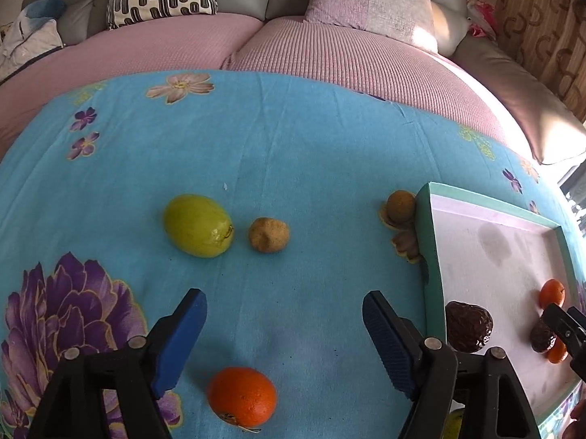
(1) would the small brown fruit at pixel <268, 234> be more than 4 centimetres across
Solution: no
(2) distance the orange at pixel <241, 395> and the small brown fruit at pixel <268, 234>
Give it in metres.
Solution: about 0.094 metres
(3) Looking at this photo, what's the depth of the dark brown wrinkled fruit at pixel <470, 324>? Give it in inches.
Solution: about 4.7 inches
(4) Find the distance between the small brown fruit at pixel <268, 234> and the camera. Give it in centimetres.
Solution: about 15.2 centimetres
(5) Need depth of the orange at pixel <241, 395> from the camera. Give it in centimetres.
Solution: about 9.5 centimetres
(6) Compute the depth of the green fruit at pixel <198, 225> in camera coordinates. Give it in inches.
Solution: about 5.5 inches
